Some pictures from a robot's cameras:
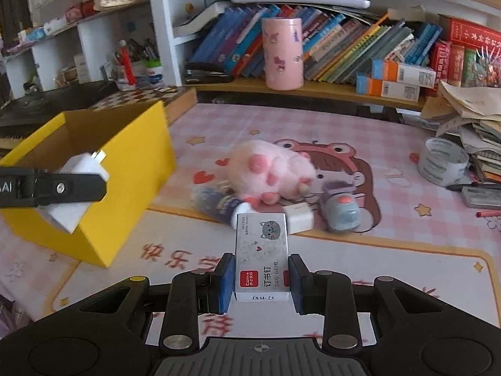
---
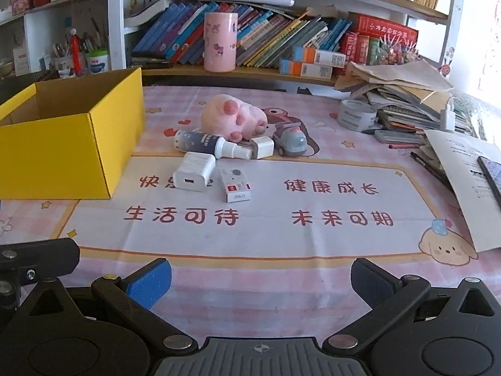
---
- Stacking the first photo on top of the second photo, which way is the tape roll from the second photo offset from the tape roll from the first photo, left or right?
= left
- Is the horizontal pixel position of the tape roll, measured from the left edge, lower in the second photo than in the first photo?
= yes
